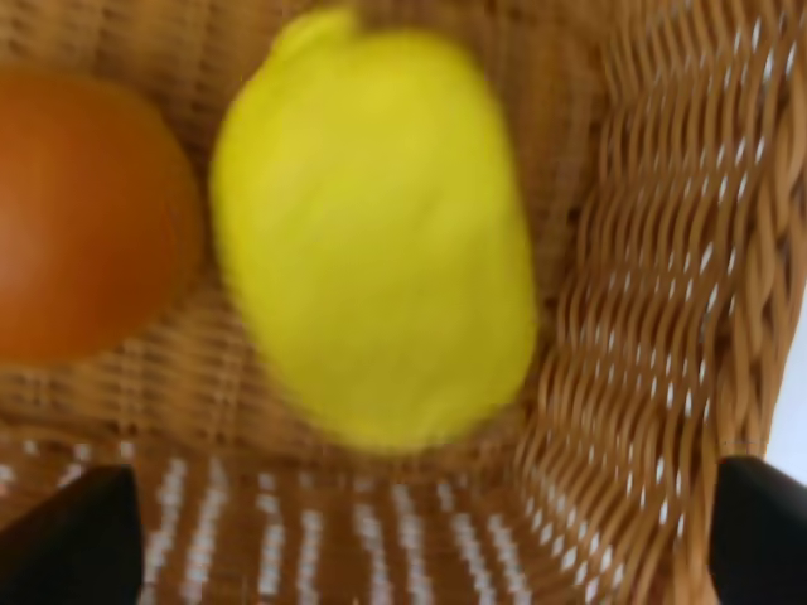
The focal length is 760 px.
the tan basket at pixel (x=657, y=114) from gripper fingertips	13.6 centimetres
